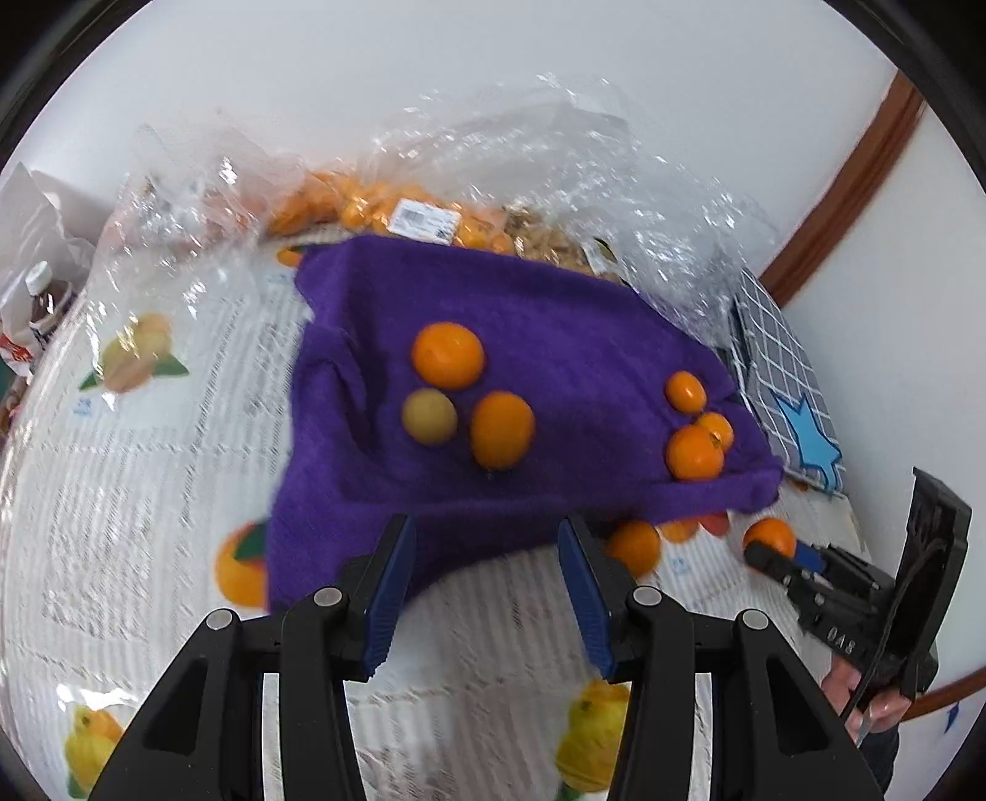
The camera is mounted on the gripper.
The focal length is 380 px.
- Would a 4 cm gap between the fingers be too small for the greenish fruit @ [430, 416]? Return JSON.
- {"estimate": false}
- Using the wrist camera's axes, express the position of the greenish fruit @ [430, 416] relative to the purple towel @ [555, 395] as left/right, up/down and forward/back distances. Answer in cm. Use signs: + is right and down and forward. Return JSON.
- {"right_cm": -7.3, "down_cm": 1.6, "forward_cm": -6.8}
